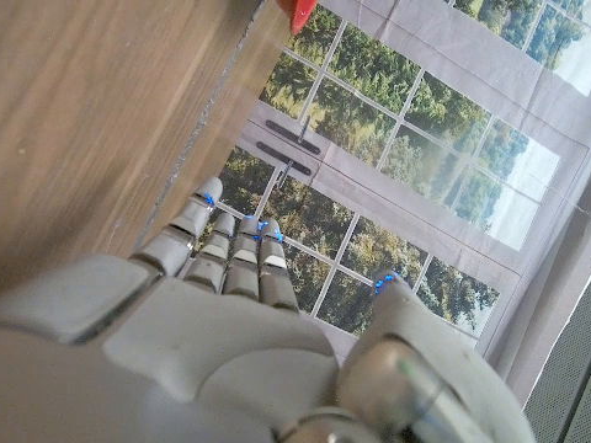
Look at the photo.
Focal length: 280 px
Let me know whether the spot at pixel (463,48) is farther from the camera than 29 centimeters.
yes
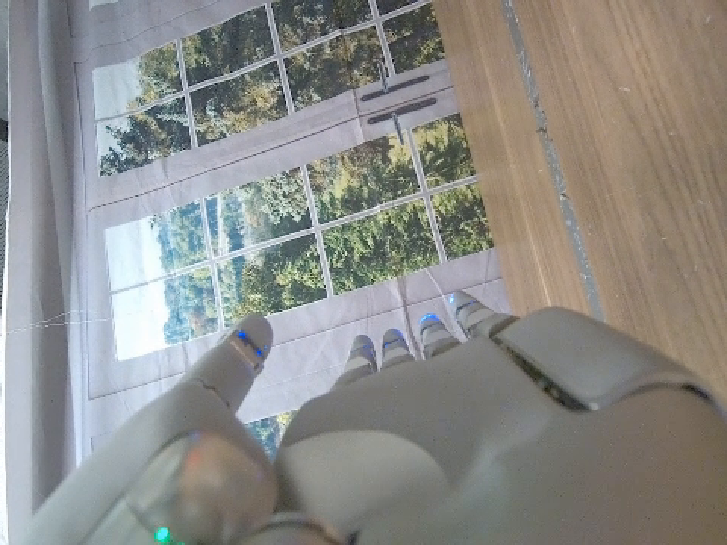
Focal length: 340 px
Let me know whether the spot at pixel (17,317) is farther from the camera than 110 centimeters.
no
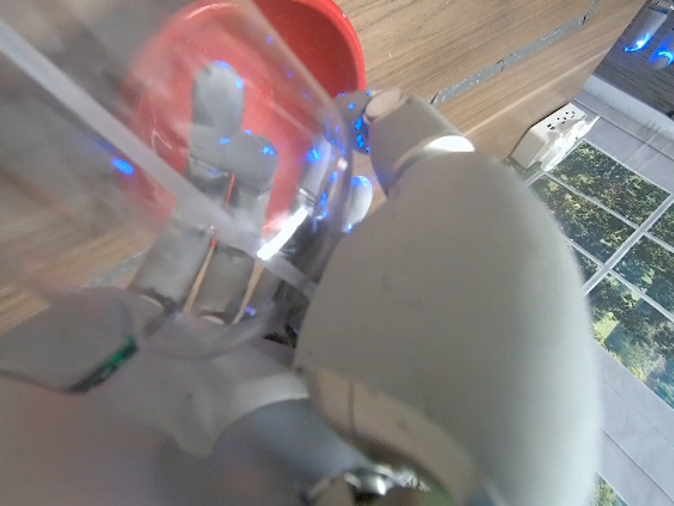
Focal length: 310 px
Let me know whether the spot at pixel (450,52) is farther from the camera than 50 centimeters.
no
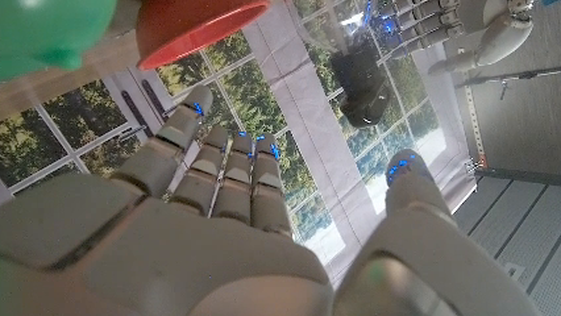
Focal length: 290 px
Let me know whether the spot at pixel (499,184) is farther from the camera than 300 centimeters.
no
